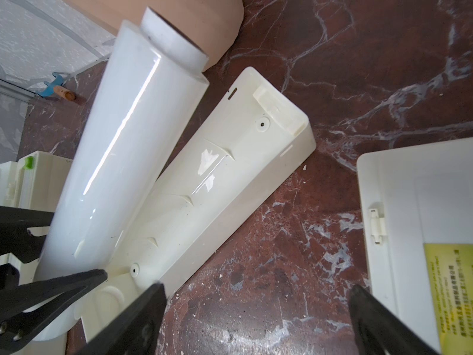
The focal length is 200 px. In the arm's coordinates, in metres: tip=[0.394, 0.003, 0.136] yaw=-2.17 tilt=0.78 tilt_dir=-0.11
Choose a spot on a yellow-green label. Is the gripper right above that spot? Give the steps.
Yellow-green label: at (468, 334)
Going straight down, the gripper lands at: (307, 255)
Error right in the picture ~ 0.108 m
Error up in the picture ~ -0.034 m
Picture right, in the arm's axes = (cos(yaw), sin(yaw)) = (cos(-2.17), sin(-2.17)) = (-0.564, -0.826)
Picture up, in the arm's axes = (-sin(yaw), cos(yaw)) = (0.826, -0.564)
Move = error right * picture right + error up * picture up = 0.108 * (-0.564, -0.826) + (-0.034) * (0.826, -0.564) = (-0.089, -0.070) m
New position = tip + move = (0.394, 0.003) + (-0.089, -0.070) = (0.305, -0.067) m
Length of the move = sqrt((-0.089)**2 + (-0.070)**2) = 0.113 m
Lined up (within 0.02 m)? 0.113 >= 0.02, so no
